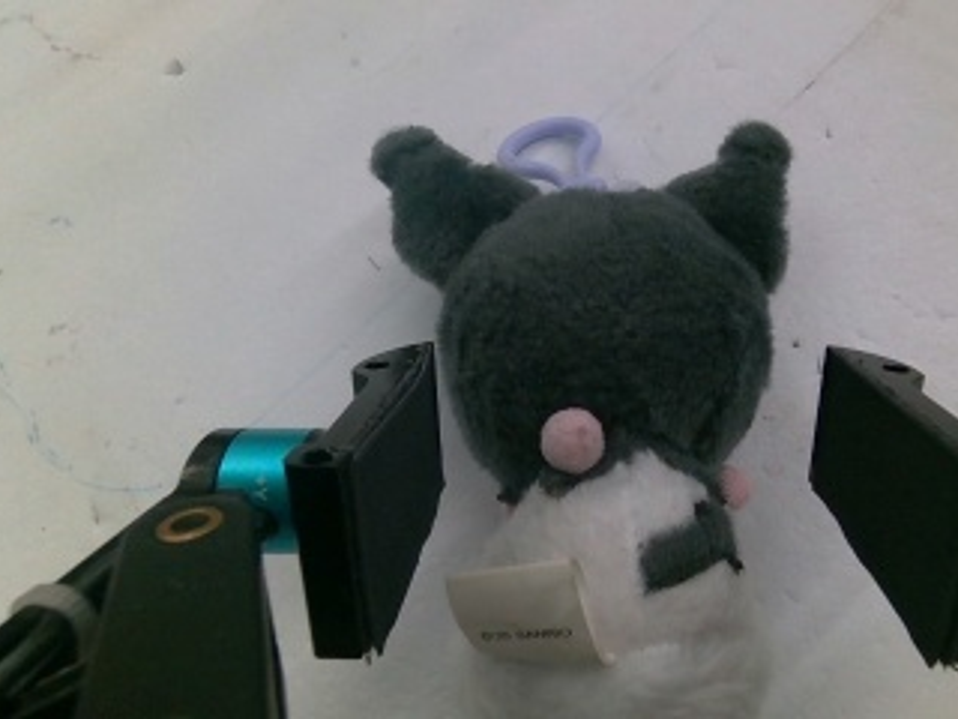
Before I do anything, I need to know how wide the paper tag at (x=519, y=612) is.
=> 17 mm.
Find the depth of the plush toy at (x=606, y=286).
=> 107 mm.
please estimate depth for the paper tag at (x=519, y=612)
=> 83 mm.
